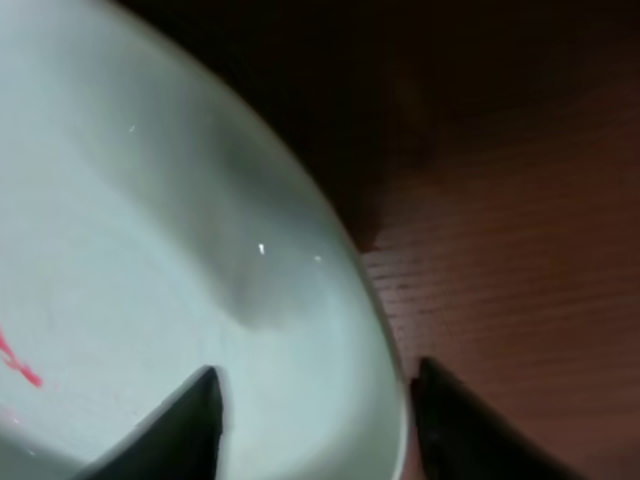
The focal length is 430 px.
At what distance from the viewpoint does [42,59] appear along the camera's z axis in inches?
4.12

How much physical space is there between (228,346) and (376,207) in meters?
0.067

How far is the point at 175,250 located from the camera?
12.9 cm

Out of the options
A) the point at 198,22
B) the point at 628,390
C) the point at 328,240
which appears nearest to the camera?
the point at 198,22

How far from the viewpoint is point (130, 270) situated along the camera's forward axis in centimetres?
13.3

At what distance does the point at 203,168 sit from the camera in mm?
118

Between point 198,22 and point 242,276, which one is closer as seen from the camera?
point 198,22

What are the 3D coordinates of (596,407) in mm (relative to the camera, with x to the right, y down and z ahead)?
(105, 64, 167)

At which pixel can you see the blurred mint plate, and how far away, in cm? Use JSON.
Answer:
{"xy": [84, 267], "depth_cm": 13.3}

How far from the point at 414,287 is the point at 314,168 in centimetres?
5.2

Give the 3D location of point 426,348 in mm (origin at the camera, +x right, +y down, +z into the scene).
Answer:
(37, 38, 154)

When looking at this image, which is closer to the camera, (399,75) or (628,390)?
(399,75)

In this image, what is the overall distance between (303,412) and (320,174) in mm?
85

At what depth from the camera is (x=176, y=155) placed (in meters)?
0.116

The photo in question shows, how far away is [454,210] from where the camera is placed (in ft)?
0.427

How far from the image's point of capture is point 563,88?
0.114 meters

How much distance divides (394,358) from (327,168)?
70 millimetres

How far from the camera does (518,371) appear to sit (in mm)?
159
